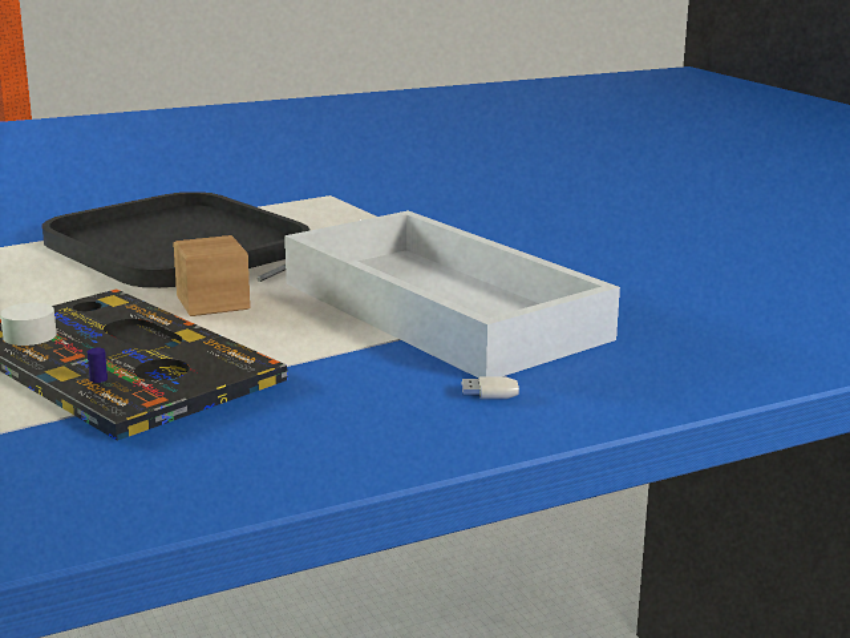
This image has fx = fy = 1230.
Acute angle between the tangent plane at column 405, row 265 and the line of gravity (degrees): 90
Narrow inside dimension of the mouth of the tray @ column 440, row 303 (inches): 3.4
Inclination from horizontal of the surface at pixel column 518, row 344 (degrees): 90
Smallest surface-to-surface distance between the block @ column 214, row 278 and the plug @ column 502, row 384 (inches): 6.8
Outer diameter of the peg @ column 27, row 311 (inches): 1.1
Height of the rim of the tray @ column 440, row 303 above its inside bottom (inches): 1.0
